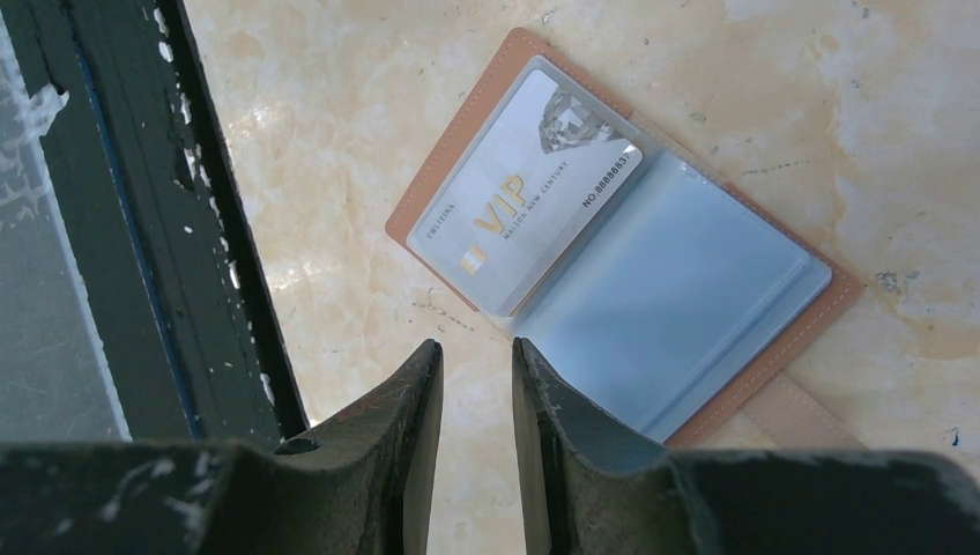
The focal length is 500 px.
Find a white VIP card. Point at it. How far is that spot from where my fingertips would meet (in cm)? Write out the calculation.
Where the fingertips would meet: at (476, 350), depth ≈ 14.9 cm
White VIP card: at (549, 161), depth ≈ 19.3 cm
Forward = object depth − fingertip depth = 19.3 − 14.9 = 4.4 cm
Right of the fingertips ≈ 2.7 cm
Down from the fingertips ≈ -6.7 cm
Distance = √(forward² + right² + down²) = √(4.4² + 2.7² + (-6.7)²) = 8.5 cm
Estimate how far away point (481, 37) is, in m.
0.207
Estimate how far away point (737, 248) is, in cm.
17.2
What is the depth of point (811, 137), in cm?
17.1
